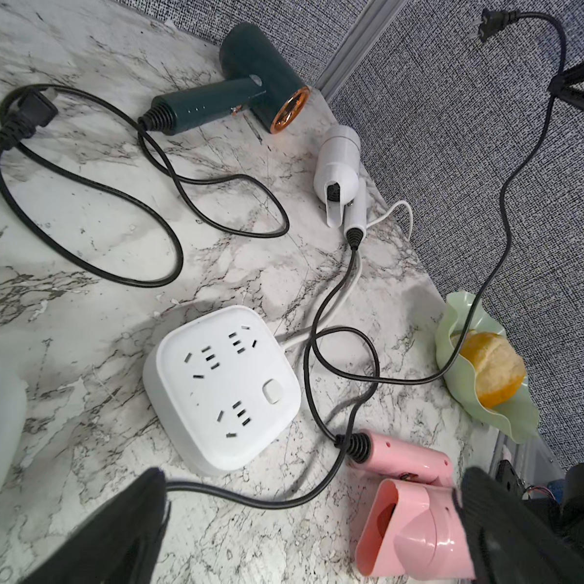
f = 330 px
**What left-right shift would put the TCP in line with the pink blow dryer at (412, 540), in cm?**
8 centimetres right

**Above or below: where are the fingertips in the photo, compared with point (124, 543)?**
above

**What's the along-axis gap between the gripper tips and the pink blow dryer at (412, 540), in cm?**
approx. 8 centimetres

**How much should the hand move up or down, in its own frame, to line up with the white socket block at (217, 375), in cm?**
5 centimetres down

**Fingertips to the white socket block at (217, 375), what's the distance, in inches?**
approx. 5 inches

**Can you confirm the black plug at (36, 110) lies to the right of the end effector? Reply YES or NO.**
NO

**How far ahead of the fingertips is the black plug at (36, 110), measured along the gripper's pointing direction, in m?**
approx. 0.20 metres

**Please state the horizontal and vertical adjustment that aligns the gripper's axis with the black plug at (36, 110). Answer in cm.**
19 centimetres left; 9 centimetres up

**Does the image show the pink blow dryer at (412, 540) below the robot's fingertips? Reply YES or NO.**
YES

